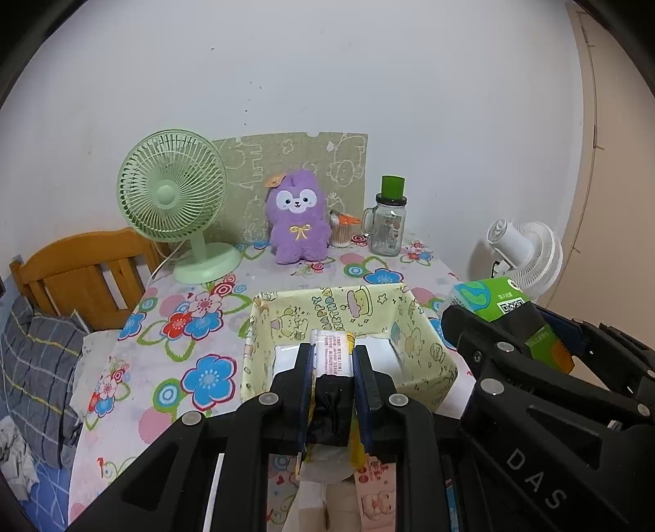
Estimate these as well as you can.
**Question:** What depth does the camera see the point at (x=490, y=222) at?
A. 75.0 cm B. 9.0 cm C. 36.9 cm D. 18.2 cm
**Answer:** A

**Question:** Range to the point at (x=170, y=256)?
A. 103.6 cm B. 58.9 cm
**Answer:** B

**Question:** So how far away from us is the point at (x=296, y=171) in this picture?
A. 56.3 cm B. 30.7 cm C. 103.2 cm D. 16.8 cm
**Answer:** A

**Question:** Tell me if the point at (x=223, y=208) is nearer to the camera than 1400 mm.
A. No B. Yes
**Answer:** B

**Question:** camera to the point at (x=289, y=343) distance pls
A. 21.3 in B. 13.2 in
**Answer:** B

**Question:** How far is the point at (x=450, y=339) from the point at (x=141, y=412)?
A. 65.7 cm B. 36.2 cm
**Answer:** B

